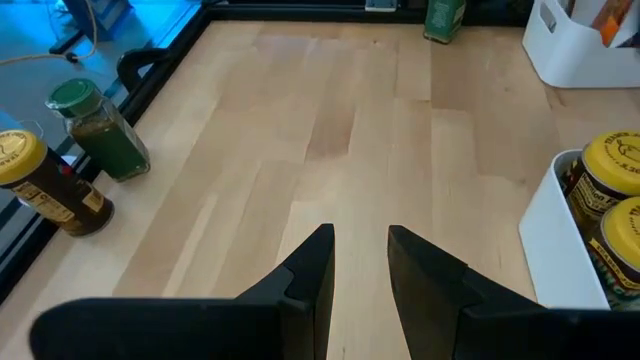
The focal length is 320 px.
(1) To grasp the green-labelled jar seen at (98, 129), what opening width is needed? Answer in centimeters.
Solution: ~4.9 cm
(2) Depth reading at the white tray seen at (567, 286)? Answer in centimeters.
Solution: ~21.8 cm
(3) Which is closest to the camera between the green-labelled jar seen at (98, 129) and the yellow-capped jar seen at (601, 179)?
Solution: The yellow-capped jar
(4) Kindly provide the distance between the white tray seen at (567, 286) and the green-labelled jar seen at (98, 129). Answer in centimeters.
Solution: ~42.0 cm
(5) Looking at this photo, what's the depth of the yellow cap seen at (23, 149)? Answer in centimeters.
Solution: ~25.8 cm
